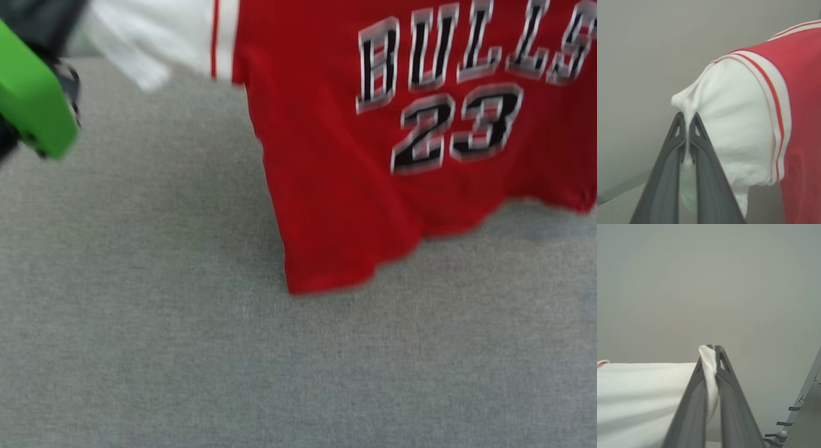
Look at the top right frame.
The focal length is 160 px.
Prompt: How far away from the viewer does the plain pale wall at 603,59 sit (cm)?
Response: 38.5 centimetres

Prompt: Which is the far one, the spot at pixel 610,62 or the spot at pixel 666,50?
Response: the spot at pixel 666,50

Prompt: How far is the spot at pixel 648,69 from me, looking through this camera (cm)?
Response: 46.1 centimetres

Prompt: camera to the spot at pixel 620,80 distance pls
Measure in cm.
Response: 43.3 centimetres

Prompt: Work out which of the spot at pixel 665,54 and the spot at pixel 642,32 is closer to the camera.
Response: the spot at pixel 642,32

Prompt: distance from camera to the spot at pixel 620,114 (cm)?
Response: 48.6 centimetres

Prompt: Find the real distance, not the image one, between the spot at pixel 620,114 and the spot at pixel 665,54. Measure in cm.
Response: 25.0 centimetres

